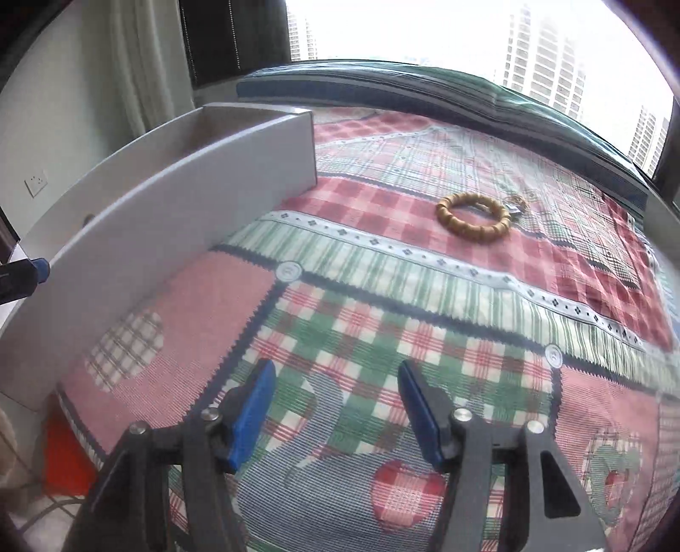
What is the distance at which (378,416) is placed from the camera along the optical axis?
15.1 cm

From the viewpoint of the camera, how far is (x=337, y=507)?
11.4 cm

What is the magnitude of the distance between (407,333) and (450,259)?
93mm

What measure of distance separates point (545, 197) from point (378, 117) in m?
0.374

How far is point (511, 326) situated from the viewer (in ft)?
0.584

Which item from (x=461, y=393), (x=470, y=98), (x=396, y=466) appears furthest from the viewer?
(x=470, y=98)

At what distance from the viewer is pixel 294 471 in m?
0.130

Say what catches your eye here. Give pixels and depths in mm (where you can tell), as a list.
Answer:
- patchwork bedspread [425,297]: 205 mm
- tan wooden bead bracelet [474,221]

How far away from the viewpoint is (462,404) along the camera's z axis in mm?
151

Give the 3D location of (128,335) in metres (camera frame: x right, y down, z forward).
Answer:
(-0.193, 0.040, 0.186)

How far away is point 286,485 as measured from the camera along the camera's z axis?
123 mm

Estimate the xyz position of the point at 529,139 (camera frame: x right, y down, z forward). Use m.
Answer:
(0.434, -0.343, 0.383)

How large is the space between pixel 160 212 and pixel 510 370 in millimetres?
314

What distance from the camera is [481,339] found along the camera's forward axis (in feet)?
0.579

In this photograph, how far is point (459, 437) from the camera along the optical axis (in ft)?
0.213

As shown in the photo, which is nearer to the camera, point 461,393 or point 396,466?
point 396,466

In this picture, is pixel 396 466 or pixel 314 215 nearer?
pixel 396 466

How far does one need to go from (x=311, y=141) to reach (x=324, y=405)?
26.5 cm
